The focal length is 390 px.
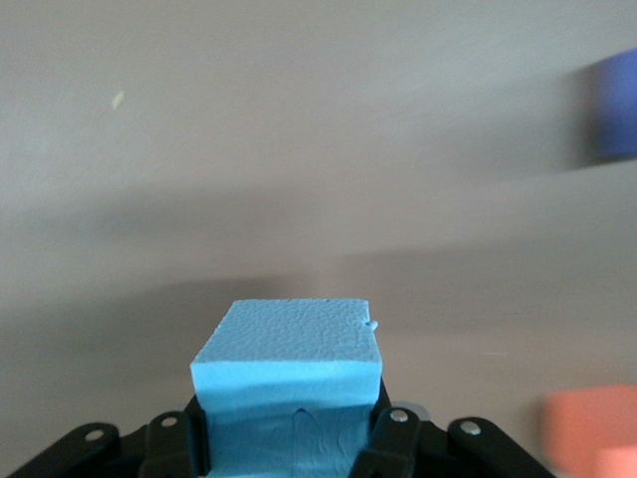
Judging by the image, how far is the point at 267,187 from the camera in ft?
0.797

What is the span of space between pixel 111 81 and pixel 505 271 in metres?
0.277

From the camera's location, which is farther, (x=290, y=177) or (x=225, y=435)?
(x=290, y=177)

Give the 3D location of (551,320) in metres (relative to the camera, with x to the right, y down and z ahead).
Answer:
(0.166, 0.057, 0.274)

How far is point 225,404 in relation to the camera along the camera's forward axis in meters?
0.115

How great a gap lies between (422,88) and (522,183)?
90mm

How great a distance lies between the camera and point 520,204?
0.252m

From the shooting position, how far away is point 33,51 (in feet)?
0.717

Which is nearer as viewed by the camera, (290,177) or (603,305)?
(290,177)

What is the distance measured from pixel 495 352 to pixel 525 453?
20.0cm

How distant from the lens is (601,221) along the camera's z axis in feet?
0.842

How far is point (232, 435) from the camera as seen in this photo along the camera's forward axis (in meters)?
0.118

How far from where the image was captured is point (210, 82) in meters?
0.226

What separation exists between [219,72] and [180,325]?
0.166 meters

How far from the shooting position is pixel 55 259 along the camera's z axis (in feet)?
0.817

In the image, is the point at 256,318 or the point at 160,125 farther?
the point at 160,125

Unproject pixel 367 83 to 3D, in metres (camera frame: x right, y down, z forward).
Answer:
(0.028, -0.094, 0.230)

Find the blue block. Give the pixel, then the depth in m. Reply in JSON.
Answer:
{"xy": [290, 373], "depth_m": 0.112}
